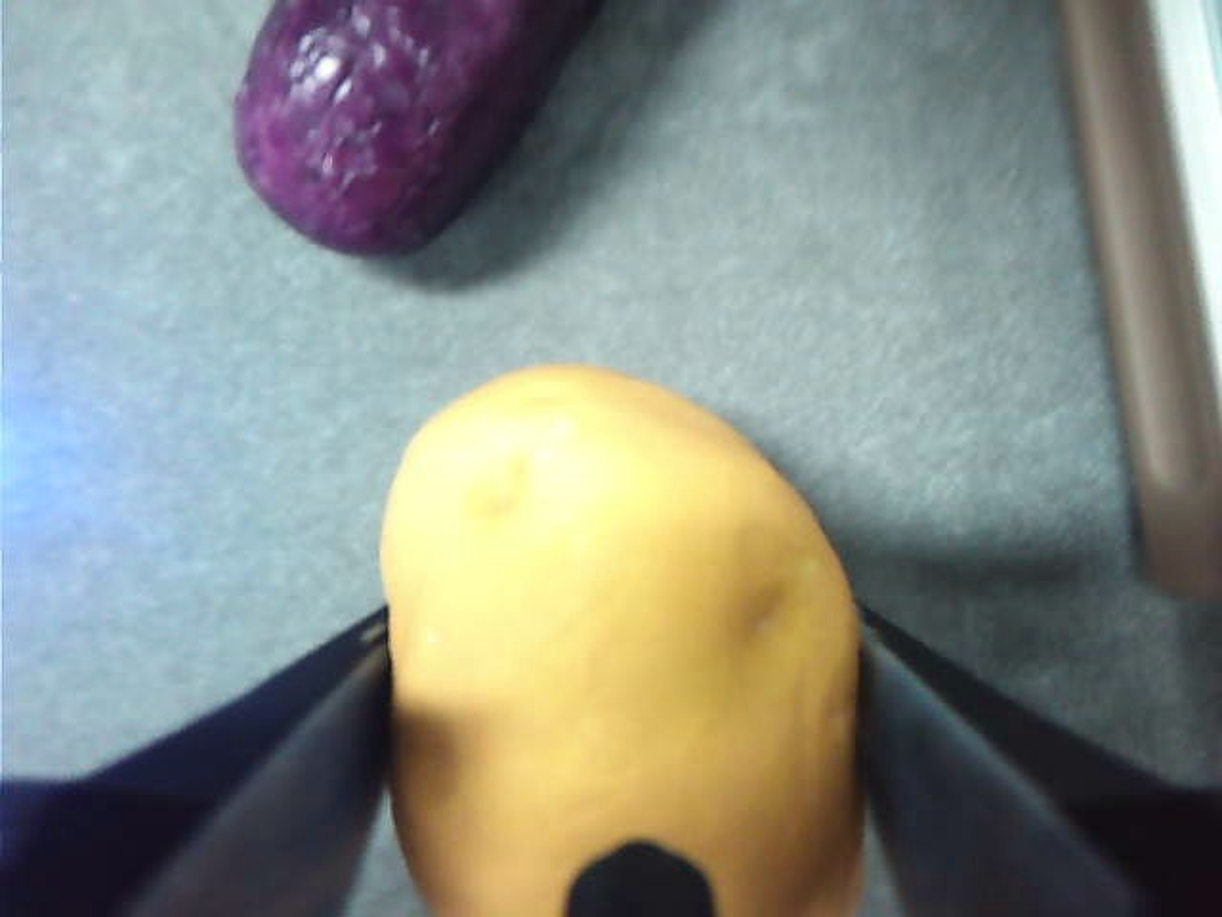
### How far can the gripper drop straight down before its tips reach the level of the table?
The drop is 0.016 m.

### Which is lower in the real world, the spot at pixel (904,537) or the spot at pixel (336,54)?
The spot at pixel (904,537) is lower.

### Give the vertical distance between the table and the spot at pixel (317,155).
Its height is 0.031 m.

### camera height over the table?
It's 0.151 m up.

